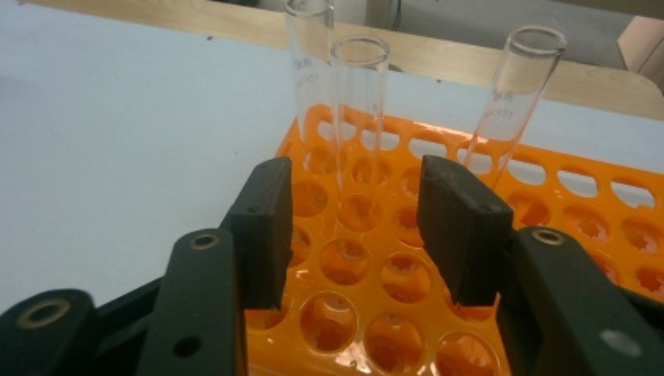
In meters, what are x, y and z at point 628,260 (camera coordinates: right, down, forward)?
(0.111, 0.027, 0.126)

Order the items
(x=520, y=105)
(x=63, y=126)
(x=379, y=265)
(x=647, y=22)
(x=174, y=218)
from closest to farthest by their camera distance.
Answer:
(x=520, y=105) < (x=379, y=265) < (x=174, y=218) < (x=63, y=126) < (x=647, y=22)

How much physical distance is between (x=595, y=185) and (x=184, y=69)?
28.0 centimetres

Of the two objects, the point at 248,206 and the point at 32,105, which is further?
the point at 32,105

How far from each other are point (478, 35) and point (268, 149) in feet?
5.67

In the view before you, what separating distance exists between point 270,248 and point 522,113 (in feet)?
0.28

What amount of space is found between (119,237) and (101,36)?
0.707 feet

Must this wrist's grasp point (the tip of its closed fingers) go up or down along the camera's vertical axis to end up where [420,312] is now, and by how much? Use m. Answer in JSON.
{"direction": "down", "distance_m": 0.033}

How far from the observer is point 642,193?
16.2cm

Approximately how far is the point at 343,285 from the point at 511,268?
0.194 feet

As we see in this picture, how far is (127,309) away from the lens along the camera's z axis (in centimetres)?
6.6

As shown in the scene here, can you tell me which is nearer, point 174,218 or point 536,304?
point 536,304

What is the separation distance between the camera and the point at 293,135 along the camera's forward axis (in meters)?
0.16

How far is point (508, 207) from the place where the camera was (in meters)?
0.07

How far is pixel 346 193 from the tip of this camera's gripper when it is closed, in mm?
27

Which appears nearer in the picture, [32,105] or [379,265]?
[379,265]

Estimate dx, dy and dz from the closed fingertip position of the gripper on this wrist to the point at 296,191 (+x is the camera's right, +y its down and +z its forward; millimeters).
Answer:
(-23, -7, 29)

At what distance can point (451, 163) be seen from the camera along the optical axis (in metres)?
0.10

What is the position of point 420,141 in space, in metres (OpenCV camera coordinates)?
(0.043, -0.023, 0.163)

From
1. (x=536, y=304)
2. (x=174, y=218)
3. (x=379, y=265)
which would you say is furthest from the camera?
(x=174, y=218)

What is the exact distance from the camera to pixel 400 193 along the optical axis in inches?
5.56

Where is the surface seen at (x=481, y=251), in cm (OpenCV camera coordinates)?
(3.3, 1.4, 7.5)

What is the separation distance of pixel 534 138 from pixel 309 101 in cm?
18.4

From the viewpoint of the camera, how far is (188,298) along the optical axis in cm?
5.8

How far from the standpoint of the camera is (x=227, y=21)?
0.35 m

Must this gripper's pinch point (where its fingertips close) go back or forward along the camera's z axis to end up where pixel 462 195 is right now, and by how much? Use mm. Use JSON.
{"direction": "back", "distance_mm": 33}

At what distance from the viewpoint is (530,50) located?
0.293 ft
